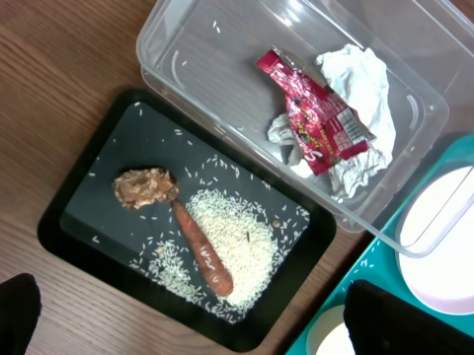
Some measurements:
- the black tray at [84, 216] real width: 272 mm
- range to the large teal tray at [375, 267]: 400 mm
